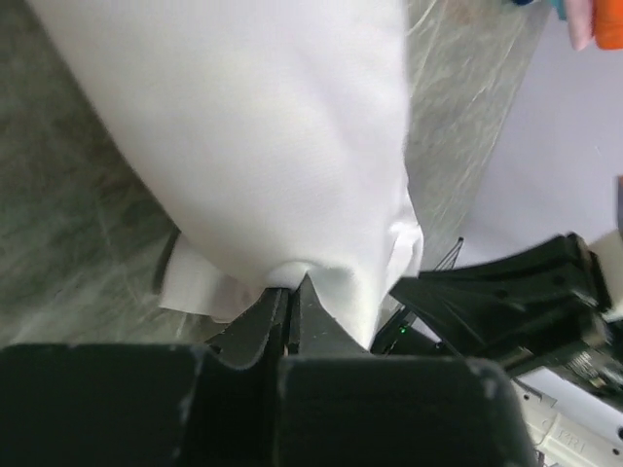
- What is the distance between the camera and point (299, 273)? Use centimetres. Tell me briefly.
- Somewhere near 14.2 centimeters.
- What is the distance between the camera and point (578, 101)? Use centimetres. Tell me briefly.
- Somewhere near 56.4 centimeters.
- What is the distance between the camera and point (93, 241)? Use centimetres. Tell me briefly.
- Somewhere near 13.0 centimeters.
